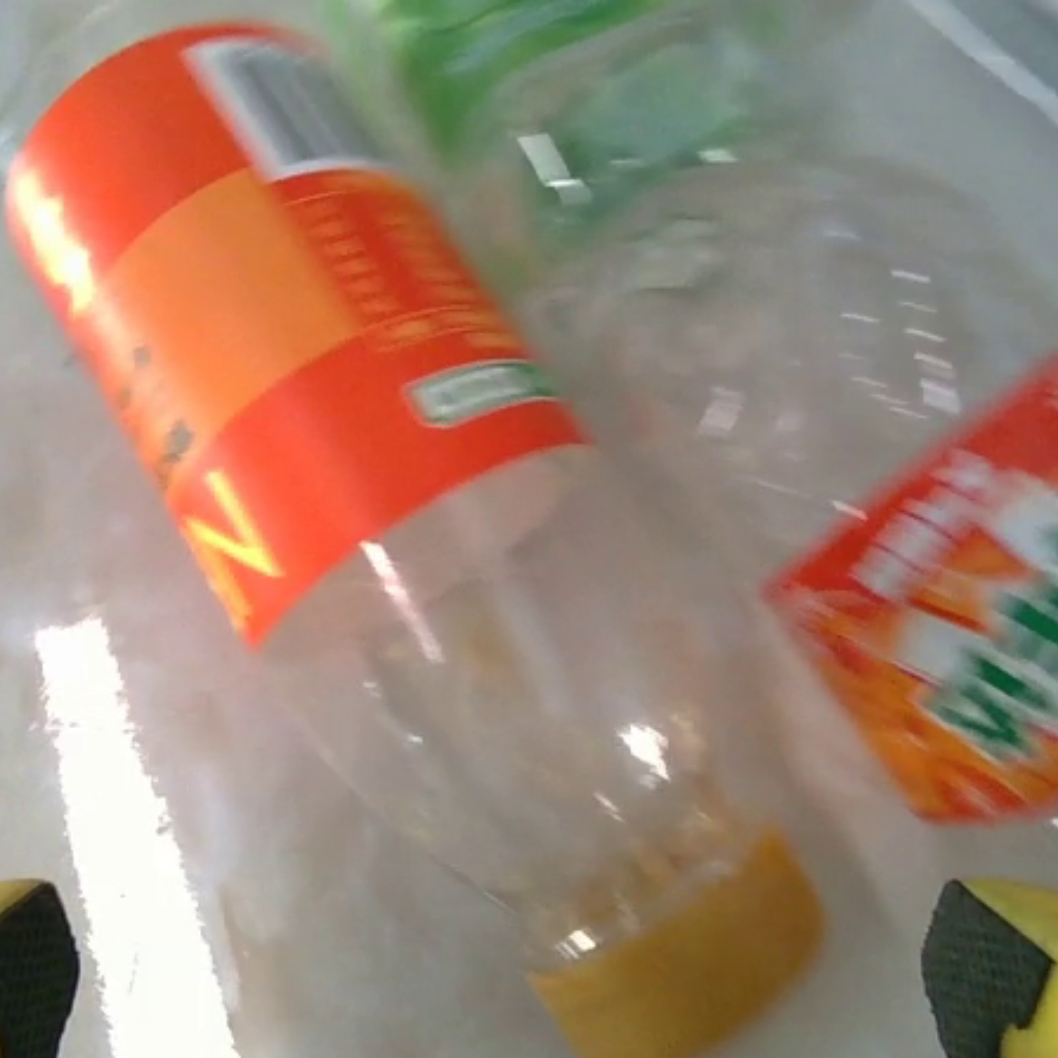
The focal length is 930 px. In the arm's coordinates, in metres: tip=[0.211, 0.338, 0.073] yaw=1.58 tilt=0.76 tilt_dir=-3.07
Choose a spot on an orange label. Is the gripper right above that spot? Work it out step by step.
Orange label: pixel (298, 310)
Spot straight below the gripper: (516, 914)
Error right in the image ≈ -0.025 m
Error up in the image ≈ 0.071 m
Image right, in the arm's axes = (cos(yaw), sin(yaw)) = (cos(1.58), sin(1.58)) = (-0.009, 1.000)
Image up, in the arm's axes = (-sin(yaw), cos(yaw)) = (-1.000, -0.009)
Move = error right × image right + error up × image up = -0.025 × (-0.009, 1.000) + 0.071 × (-1.000, -0.009) = (-0.071, -0.026) m
Goal = tip + move = (0.211, 0.338) + (-0.071, -0.026) = (0.140, 0.312) m
Length of the move = √((-0.071)² + (-0.026)²) = 0.076 m
Lined up (within 0.02 m)? 0.076 ≥ 0.02, so no
